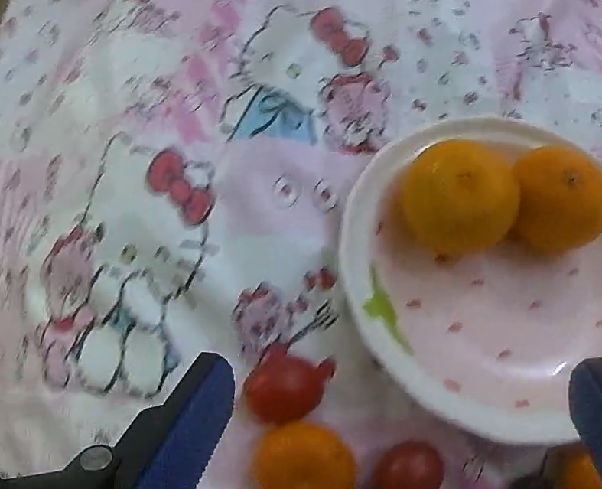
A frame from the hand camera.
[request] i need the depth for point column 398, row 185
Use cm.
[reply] around 25.7 cm
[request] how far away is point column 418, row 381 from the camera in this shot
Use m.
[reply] around 0.200 m
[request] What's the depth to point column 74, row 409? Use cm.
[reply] around 20.0 cm
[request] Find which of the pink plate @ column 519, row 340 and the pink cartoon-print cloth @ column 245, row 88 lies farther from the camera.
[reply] the pink cartoon-print cloth
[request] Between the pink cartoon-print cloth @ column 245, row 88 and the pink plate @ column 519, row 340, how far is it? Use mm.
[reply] around 221 mm
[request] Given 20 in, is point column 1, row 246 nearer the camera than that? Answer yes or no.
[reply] yes
